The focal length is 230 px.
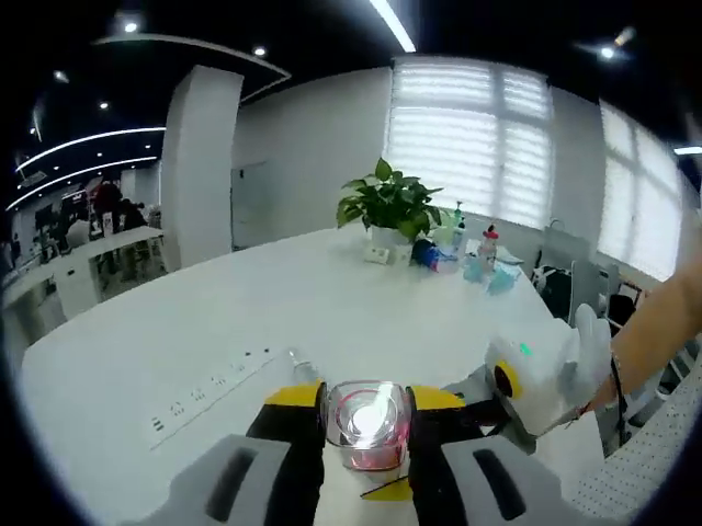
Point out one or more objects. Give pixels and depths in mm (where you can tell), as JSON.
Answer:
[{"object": "potted plant", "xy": [389, 208], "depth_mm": 785}, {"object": "clear cap", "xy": [369, 422]}, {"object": "power strip", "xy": [208, 389], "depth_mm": 252}]

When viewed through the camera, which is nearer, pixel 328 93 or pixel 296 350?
pixel 296 350

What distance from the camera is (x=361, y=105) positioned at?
193.0cm

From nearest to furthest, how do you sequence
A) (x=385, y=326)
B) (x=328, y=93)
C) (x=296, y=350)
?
(x=296, y=350), (x=385, y=326), (x=328, y=93)

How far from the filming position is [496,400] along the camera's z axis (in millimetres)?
134

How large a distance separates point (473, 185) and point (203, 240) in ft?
9.084

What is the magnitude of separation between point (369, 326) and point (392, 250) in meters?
0.418

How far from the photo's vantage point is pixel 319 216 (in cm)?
246.9

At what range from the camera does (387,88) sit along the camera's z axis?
1.771 m

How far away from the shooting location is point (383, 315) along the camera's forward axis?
502mm

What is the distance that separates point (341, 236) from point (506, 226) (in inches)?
61.97

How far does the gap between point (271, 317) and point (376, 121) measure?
7.375 ft

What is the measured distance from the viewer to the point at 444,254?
811mm

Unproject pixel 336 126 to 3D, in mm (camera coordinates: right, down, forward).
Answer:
(-273, -1625, 2096)

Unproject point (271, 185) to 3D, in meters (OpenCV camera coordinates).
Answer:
(-1.137, -1.165, 2.608)

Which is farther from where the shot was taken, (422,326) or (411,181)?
(411,181)

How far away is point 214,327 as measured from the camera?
0.392 metres

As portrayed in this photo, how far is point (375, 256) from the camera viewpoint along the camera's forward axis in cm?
82.3
